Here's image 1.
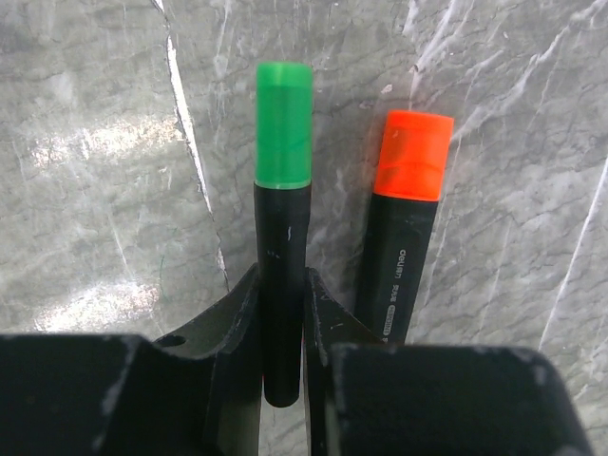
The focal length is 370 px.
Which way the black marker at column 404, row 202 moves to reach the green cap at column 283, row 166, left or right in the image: left.
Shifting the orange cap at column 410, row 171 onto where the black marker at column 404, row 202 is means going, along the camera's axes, 2 millimetres left, 11 millimetres down and 2 millimetres forward.
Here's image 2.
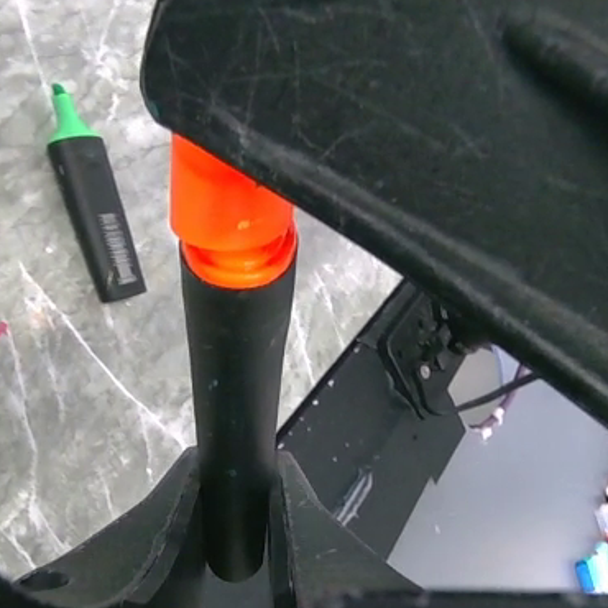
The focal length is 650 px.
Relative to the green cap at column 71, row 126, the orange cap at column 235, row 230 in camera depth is closer.
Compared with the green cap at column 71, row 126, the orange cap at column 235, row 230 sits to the right in the photo.
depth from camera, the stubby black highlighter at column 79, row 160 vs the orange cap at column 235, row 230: farther
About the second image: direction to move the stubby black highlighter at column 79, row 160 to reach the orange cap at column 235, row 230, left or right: right
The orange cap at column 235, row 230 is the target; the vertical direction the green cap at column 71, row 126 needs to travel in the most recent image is down.
